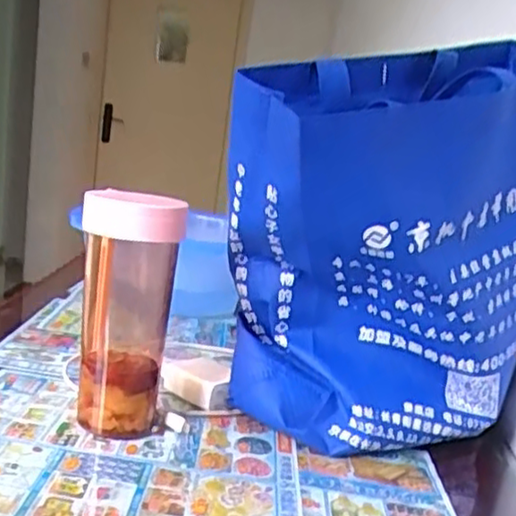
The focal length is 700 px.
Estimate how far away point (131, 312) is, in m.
0.536
